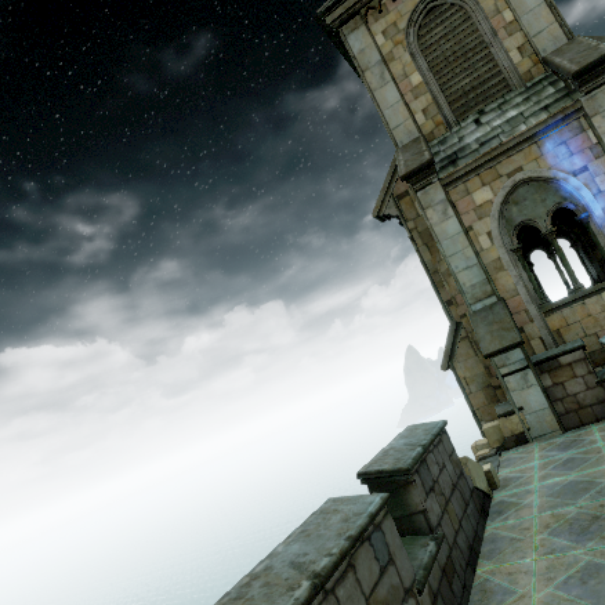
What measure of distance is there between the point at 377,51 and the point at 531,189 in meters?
6.25

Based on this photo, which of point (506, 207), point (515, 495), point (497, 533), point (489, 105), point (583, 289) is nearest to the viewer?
point (497, 533)

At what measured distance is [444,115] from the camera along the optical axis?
11852mm

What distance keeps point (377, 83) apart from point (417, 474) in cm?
1142

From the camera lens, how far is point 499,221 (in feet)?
34.3

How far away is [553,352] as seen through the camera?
9.57 m

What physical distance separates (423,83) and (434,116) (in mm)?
1028

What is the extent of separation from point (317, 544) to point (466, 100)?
1185 cm

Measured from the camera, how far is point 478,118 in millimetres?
11341

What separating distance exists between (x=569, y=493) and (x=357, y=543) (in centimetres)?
464

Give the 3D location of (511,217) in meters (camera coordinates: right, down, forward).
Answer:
(5.13, -2.07, 10.43)

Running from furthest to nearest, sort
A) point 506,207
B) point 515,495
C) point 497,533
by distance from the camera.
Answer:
point 506,207 > point 515,495 > point 497,533

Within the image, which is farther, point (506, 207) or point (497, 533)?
point (506, 207)

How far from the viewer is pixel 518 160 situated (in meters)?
10.3

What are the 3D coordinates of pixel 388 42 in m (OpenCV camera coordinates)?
(2.55, -7.54, 12.71)

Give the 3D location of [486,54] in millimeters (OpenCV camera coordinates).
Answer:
(4955, -6609, 11504)

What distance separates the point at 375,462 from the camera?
558 centimetres

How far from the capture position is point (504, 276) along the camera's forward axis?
34.1 ft

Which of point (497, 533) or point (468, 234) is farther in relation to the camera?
point (468, 234)

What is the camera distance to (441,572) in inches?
181

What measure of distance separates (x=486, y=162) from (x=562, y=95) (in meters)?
2.13

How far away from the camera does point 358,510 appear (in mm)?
4037

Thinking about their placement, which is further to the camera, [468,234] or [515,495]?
[468,234]
